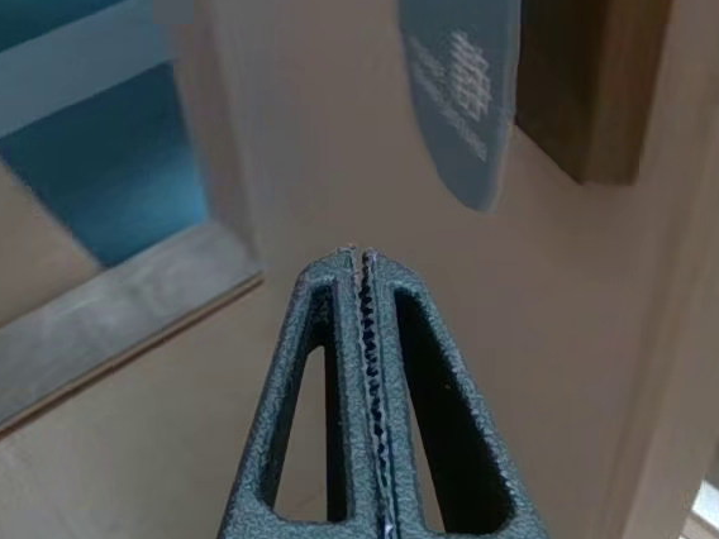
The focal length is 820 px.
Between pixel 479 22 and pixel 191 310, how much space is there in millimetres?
1317

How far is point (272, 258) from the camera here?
1309mm

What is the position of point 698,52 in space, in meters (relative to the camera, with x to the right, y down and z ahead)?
(0.106, -0.069, 0.277)

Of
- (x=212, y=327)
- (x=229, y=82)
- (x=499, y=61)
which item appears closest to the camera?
(x=499, y=61)

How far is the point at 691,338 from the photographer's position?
0.338 metres

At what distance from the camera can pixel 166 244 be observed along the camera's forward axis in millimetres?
1660

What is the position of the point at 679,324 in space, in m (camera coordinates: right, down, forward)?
(0.124, 0.022, 0.334)

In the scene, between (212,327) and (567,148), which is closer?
(567,148)

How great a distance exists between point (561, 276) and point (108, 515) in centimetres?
101.3

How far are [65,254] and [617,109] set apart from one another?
1.563 meters

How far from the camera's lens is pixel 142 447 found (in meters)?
1.303

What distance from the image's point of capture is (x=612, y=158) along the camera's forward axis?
31.3 centimetres

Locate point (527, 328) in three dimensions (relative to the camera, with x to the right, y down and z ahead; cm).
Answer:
(9.1, 3.4, 46.7)

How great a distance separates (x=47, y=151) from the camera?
6.587 ft

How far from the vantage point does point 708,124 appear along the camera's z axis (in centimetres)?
28.4

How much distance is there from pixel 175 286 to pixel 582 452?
1.225m

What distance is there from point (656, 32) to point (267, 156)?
83.3 centimetres

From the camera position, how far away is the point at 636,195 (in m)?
0.329

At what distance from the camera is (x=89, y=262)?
165.8 centimetres

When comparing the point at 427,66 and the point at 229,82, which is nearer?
the point at 427,66

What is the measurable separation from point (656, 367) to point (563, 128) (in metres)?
0.110

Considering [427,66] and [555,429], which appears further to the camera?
[555,429]

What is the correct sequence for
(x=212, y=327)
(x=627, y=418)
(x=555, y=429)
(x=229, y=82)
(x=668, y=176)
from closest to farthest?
(x=668, y=176), (x=627, y=418), (x=555, y=429), (x=229, y=82), (x=212, y=327)
